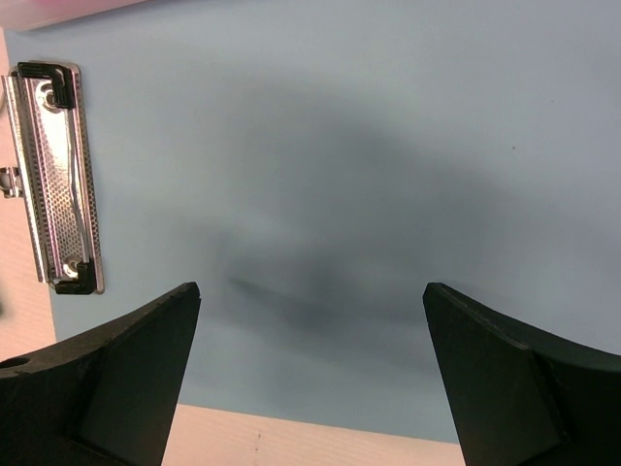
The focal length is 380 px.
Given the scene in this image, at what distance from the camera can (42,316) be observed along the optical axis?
18.7cm

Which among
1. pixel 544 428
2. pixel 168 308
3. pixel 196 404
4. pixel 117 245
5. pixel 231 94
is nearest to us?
pixel 544 428

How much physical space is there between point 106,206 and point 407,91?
0.13 metres

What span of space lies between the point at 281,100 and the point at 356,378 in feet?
0.42

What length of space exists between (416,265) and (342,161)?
0.05 m

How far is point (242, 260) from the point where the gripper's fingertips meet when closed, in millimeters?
37

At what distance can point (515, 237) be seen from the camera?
151 mm

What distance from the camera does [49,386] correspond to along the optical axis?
0.07 metres

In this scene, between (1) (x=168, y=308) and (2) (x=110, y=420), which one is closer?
(2) (x=110, y=420)

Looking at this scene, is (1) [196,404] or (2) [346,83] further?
(1) [196,404]

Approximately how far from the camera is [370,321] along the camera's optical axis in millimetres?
168

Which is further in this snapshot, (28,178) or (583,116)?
(28,178)

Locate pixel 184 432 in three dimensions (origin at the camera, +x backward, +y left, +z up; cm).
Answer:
(-20.0, 6.9, -10.4)

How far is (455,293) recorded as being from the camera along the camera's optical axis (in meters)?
0.13

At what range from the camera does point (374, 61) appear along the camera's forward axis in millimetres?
137

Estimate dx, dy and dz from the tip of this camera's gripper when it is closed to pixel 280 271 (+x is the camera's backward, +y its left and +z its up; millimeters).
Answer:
(-17, 13, 8)

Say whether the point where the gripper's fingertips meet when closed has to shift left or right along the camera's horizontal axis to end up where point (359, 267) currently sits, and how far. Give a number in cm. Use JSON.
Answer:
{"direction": "right", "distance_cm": 2.1}

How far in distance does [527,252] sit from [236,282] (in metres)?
0.12

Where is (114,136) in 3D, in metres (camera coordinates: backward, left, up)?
(-0.155, 0.082, 0.041)

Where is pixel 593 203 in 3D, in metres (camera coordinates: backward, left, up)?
(-0.144, -0.106, 0.012)

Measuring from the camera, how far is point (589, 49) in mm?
129

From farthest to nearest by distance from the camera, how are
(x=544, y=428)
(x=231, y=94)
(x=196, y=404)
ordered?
(x=196, y=404), (x=231, y=94), (x=544, y=428)

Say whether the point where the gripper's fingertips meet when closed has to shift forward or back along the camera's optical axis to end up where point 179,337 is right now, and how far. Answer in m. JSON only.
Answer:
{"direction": "back", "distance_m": 0.020}

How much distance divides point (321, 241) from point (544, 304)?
0.10 metres

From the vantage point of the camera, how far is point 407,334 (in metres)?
0.17

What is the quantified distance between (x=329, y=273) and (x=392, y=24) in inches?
3.84

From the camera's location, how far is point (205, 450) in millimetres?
203
